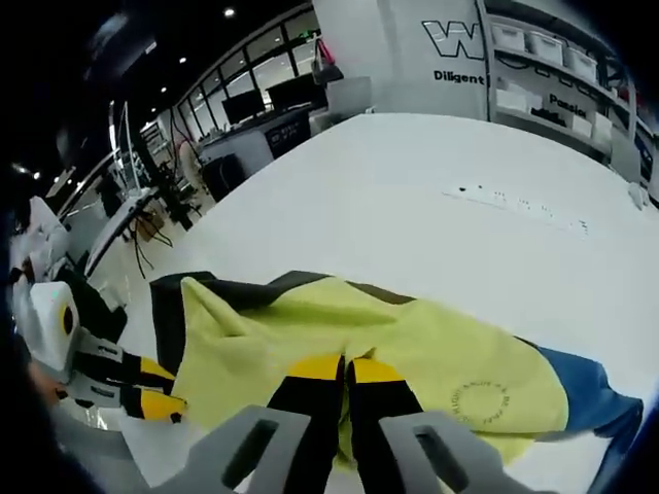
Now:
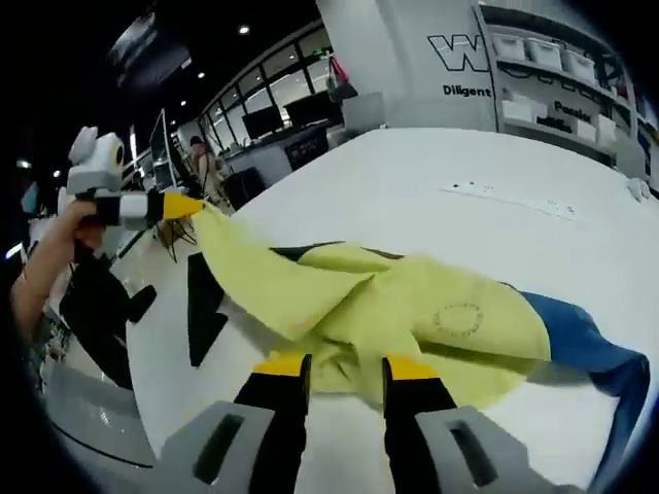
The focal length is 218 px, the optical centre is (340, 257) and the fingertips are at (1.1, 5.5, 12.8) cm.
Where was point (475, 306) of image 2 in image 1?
[500, 386]
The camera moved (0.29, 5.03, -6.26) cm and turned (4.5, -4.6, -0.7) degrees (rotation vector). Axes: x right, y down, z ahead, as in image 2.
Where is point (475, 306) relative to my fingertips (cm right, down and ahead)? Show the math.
In image 1: (500, 386)
Lens distortion: too large to triangulate
Estimated depth ≈ 13.7 cm
Right of the camera ≈ 10.0 cm
Down from the camera ≈ 3.6 cm
Offset = (right, down, depth) - fingertips = (10.0, 3.6, 13.7) - (1.1, 5.5, 12.8) = (8.9, -1.9, 0.9) cm
Between the fingers? no
